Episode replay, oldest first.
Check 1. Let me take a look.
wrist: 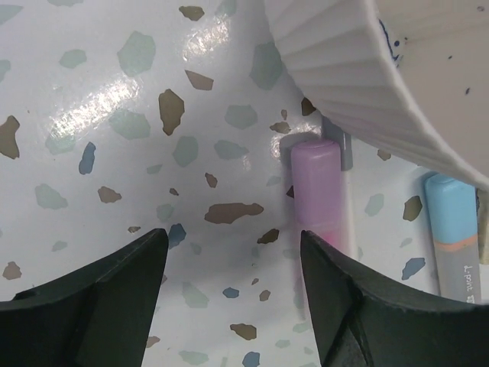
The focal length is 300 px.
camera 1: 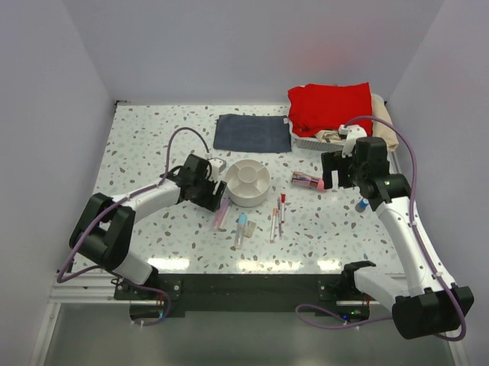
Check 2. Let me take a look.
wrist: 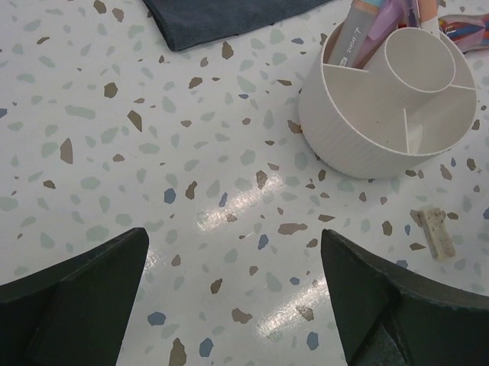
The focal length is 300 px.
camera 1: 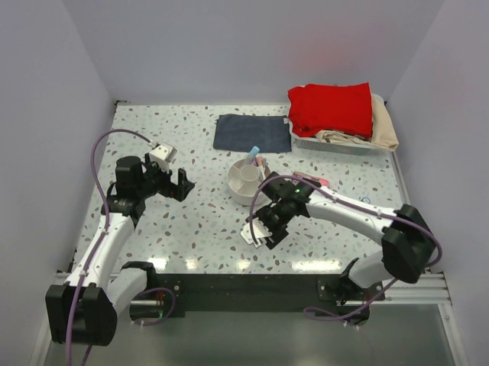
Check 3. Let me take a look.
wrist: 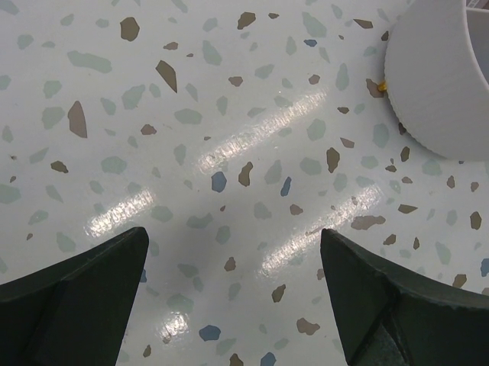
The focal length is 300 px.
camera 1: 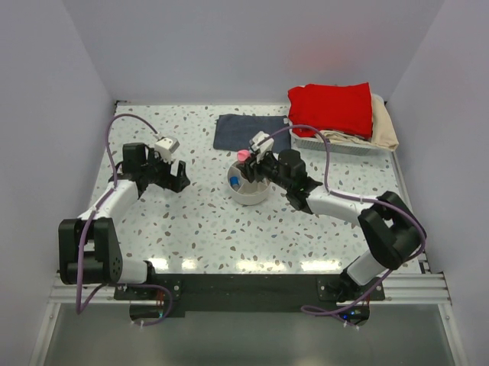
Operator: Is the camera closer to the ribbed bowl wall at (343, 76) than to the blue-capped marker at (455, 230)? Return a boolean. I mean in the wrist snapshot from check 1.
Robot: true
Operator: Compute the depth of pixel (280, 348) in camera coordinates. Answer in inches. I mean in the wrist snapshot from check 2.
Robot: 10.8
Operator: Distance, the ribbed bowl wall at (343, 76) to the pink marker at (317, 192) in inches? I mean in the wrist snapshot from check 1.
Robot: 3.3
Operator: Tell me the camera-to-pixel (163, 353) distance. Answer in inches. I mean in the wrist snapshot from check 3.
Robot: 8.5
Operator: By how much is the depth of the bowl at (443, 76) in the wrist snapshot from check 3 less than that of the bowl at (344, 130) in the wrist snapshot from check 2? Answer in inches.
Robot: 2.6
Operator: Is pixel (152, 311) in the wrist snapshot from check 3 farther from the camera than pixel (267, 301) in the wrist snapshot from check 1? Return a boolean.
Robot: true
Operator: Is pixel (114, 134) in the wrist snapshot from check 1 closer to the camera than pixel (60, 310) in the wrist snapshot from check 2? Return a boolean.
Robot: false
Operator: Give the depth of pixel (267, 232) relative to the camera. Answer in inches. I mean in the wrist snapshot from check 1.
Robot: 6.6
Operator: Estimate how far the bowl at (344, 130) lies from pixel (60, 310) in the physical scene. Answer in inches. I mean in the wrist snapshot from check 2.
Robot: 8.9
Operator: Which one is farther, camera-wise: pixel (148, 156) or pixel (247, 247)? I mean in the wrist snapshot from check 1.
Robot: pixel (247, 247)
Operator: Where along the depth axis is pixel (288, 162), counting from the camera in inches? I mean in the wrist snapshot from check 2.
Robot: 12.8
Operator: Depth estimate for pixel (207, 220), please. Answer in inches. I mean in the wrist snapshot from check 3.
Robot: 8.9
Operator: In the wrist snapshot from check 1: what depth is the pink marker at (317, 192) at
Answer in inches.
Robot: 5.8
